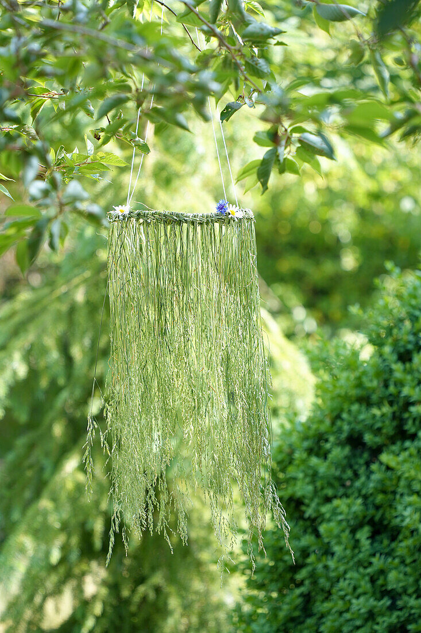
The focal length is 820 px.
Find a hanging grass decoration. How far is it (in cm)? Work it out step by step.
Position in the image: (188, 373)
Edges: (178, 213), (186, 540)
Size in the image = √((186 − 178)² + (540 − 213)²) = 327 px
Actual size ≈ 58.0 cm
Depth = focal length × actual size ÷ size in the image = 820 × 58.0 ÷ 327 = 145.4 cm
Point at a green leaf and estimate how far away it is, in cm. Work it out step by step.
Position in the image: (369, 114)
Edges: (344, 117), (391, 112)
Size in the image = √((391 − 344)² + (117 − 112)²) = 47 px
Actual size ≈ 5.9 cm
Depth = focal length × actual size ÷ size in the image = 820 × 5.9 ÷ 47 = 102.9 cm
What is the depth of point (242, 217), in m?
1.461
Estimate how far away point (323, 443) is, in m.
1.951
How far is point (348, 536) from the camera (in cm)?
175.9
